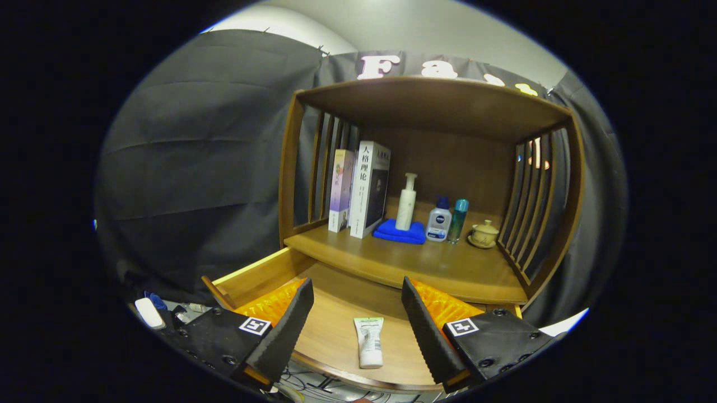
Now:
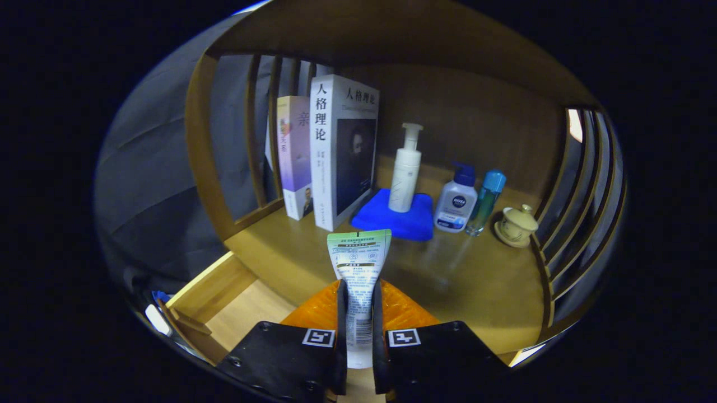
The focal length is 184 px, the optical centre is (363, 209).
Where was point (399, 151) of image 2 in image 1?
[402, 191]
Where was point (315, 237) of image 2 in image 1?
[350, 242]
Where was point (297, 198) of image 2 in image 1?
[339, 217]
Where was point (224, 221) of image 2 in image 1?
[287, 225]
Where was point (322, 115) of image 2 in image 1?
[365, 165]
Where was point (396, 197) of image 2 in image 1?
[400, 220]
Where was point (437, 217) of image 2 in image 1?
[427, 231]
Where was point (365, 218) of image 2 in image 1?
[382, 231]
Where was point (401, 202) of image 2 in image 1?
[404, 224]
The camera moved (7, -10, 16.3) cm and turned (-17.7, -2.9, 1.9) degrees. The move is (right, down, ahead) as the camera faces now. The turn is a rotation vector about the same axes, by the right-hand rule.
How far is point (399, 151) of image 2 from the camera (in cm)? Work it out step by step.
Same point in image 1: (402, 191)
Lens distortion: too large to triangulate
Depth ≈ 28.7 cm
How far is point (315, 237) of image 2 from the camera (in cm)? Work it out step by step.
Same point in image 1: (350, 242)
Lens distortion: small
Corrected for the turn = (350, 242) rotated by (17.7, 2.9, -1.9) degrees = (360, 185)
Disparity in y = 185 - 237 = -52 px
Pixels from centre = 185 - 209 = -24 px
Depth = (focal length · move down - pixels from centre · move ahead) / disparity = (184 · (-10) - (-24) · 16.3) / (-52) = (-1840 - (-391.2)) / (-52) = -1448.8 / (-52) = 27.9 cm
